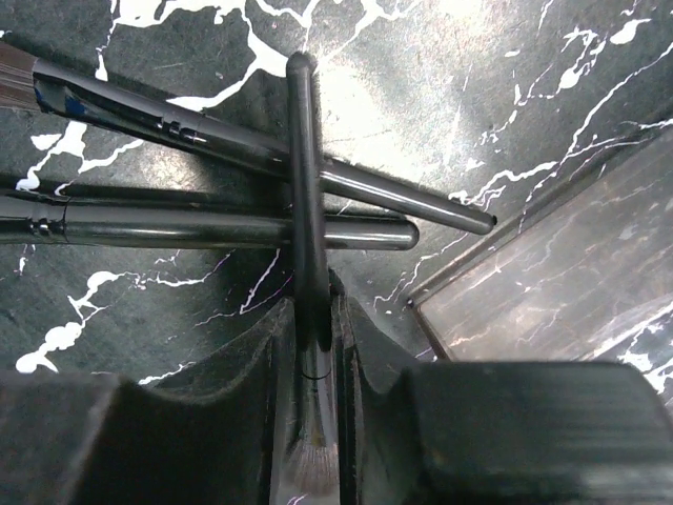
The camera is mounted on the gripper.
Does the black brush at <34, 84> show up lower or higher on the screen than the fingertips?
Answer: higher
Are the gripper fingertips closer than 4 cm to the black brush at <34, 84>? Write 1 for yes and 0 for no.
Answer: 0
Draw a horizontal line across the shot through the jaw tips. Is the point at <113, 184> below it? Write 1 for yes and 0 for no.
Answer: 0
